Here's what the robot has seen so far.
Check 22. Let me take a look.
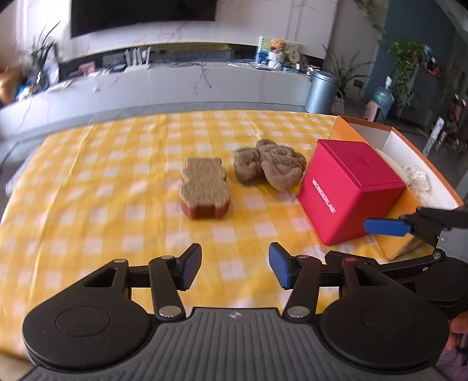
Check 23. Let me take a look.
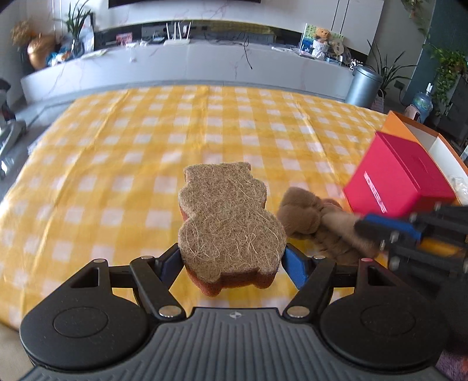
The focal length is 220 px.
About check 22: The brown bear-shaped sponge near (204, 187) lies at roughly twelve inches from the camera.
